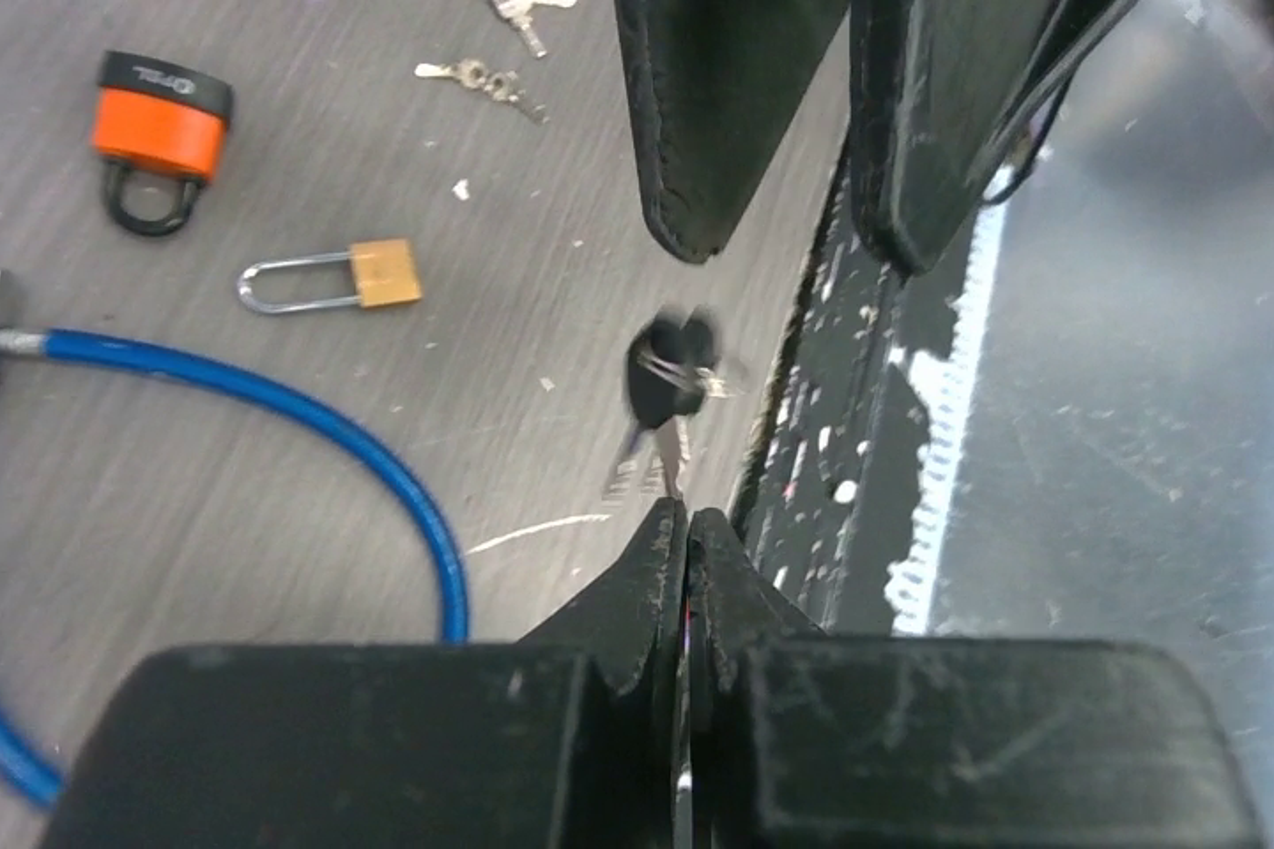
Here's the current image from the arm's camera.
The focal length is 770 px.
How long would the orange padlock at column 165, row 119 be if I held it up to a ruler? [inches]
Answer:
2.8
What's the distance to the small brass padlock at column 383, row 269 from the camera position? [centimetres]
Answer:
34.8
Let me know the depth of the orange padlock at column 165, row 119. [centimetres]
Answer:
31.3
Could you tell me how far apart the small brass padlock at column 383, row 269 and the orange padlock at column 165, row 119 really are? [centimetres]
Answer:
10.1
